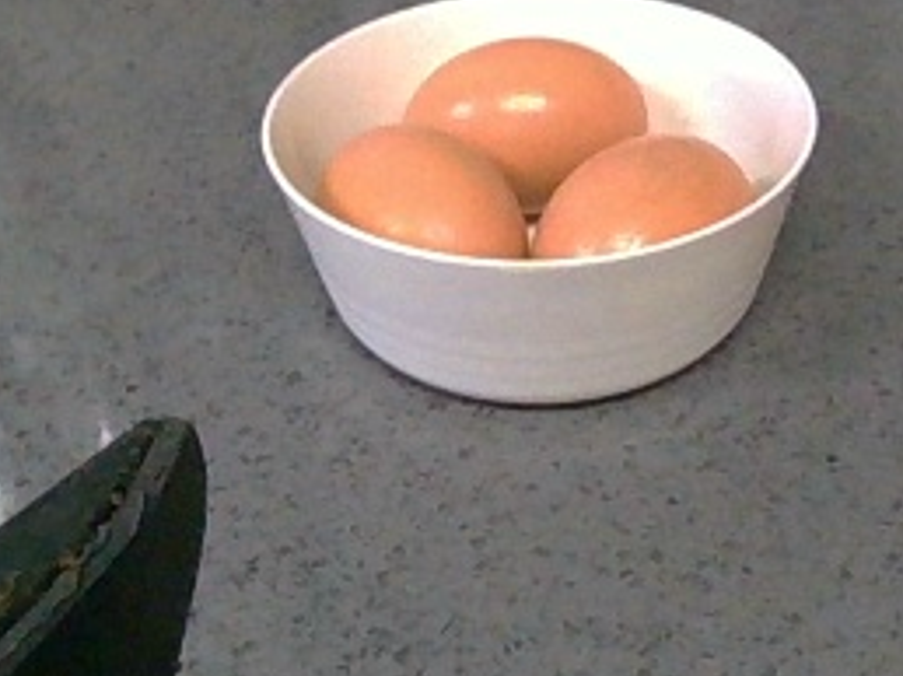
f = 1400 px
Tip to tip, the brown egg at pixel [642, 190] measures about 4 cm.
